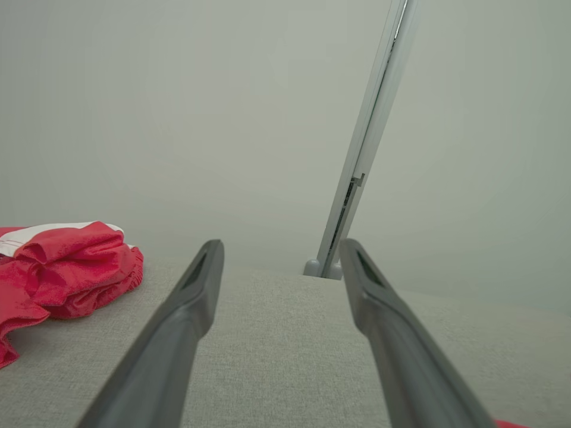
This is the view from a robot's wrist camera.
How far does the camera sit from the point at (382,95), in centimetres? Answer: The camera is 68.6 centimetres from the point at (382,95).
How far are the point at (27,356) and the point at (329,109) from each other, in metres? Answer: Around 0.661 metres.
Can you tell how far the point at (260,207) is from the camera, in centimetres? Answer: I'd say 74.1 centimetres.
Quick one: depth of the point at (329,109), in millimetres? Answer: About 683 millimetres from the camera.
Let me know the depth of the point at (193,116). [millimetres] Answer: Maybe 659 millimetres.
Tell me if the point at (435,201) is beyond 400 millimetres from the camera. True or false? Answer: true
